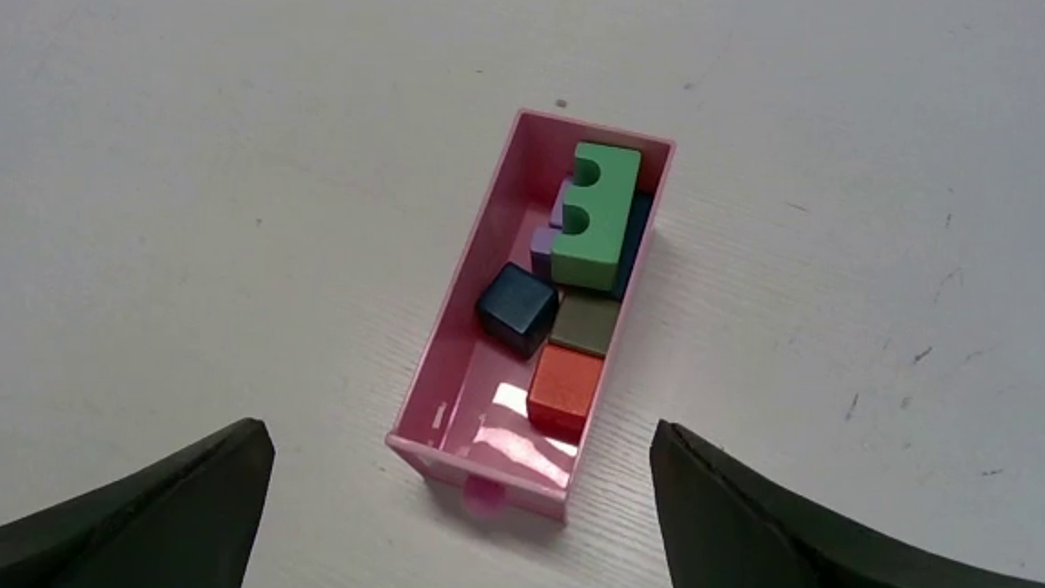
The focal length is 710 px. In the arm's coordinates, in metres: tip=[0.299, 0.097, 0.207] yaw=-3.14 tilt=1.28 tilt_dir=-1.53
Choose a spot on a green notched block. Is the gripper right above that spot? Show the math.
Green notched block: at (595, 204)
Spot straight below the gripper: (520, 556)
Offset right in the image ~ 0.038 m
Offset up in the image ~ 0.143 m
Image right, in the arm's axes = (cos(yaw), sin(yaw)) = (cos(-3.14), sin(-3.14)) = (-1.000, -0.002)
Image up, in the arm's axes = (-sin(yaw), cos(yaw)) = (0.002, -1.000)
Move = offset right * image right + offset up * image up = 0.038 * (-1.000, -0.002) + 0.143 * (0.002, -1.000) = (-0.038, -0.143) m
Target = tip + move = (0.299, 0.097) + (-0.038, -0.143) = (0.261, -0.046) m
Distance to move = sqrt((-0.038)**2 + (-0.143)**2) = 0.148 m
Lined up (within 0.02 m)? 0.148 >= 0.02, so no
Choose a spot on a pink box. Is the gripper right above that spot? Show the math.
Pink box: at (463, 431)
Spot straight below the gripper: (520, 556)
Offset right in the image ~ -0.028 m
Offset up in the image ~ 0.060 m
Image right, in the arm's axes = (cos(yaw), sin(yaw)) = (cos(-3.14), sin(-3.14)) = (-1.000, -0.002)
Image up, in the arm's axes = (-sin(yaw), cos(yaw)) = (0.002, -1.000)
Move = offset right * image right + offset up * image up = -0.028 * (-1.000, -0.002) + 0.060 * (0.002, -1.000) = (0.028, -0.060) m
Target = tip + move = (0.299, 0.097) + (0.028, -0.060) = (0.327, 0.037) m
Distance to move = sqrt(0.028**2 + (-0.060)**2) = 0.066 m
Lined up (within 0.02 m)? 0.066 >= 0.02, so no
